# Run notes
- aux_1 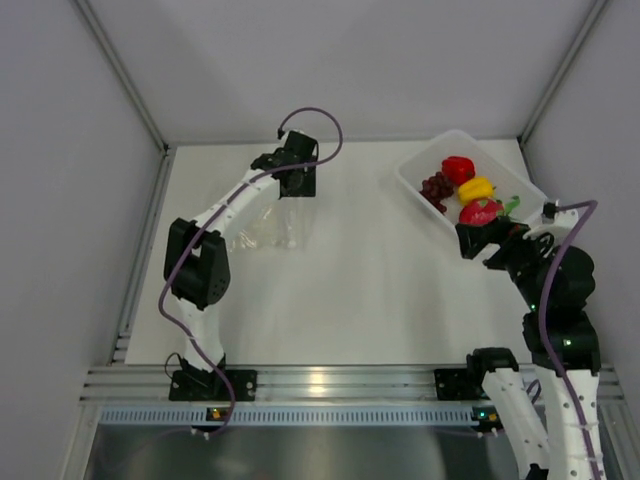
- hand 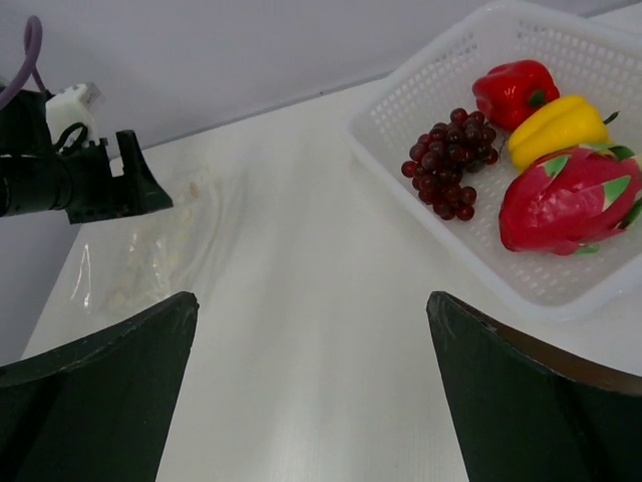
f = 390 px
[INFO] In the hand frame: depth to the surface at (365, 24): 0.606 metres
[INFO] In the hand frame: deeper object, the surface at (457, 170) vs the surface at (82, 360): the surface at (457, 170)
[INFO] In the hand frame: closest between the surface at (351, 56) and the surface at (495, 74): the surface at (495, 74)
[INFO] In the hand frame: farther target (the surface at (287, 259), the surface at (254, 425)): the surface at (287, 259)
